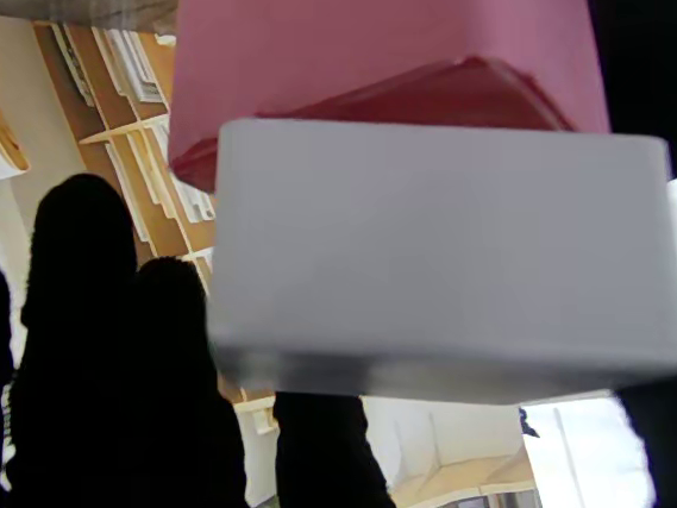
**So how far away from us is the scraper at pixel x=445, y=252 in this picture?
A) 3 inches
B) 5 inches
C) 2 inches
D) 7 inches**
A

**What's the camera's distance to the spot at x=110, y=121?
A) 49 inches
B) 31 inches
C) 20 inches
D) 12 inches**
C

**Along the viewing direction, how far away is the spot at x=608, y=323?
A) 2 inches
B) 3 inches
C) 1 inch**
B

**Okay, the spot at x=183, y=225 versus the spot at x=614, y=163: which one's closer to the camera?
A) the spot at x=614, y=163
B) the spot at x=183, y=225**
A

**Check whether the distance from the camera to the spot at x=601, y=488 is below 120 inches.
A) Yes
B) No**
A

